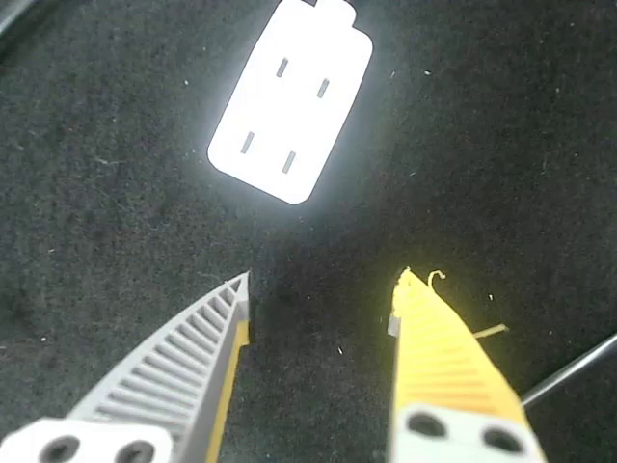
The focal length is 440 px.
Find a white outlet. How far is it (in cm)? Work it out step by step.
Pixel: (290, 107)
Opposite edges: (244, 68), (346, 115)
Span in pixels = √((346 - 244)² + (115 - 68)²) = 112 px
True span ≈ 2.8 cm
Distance = focal length × true span / span in pixels = 440 × 2.8 / 112 = 11.0 cm
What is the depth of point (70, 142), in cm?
13.1
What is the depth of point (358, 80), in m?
0.113
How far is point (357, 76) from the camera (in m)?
0.113
